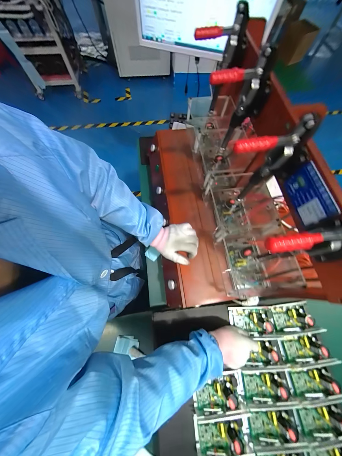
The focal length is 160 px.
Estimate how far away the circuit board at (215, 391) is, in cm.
41.9
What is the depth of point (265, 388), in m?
0.398
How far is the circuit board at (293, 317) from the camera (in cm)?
47.9
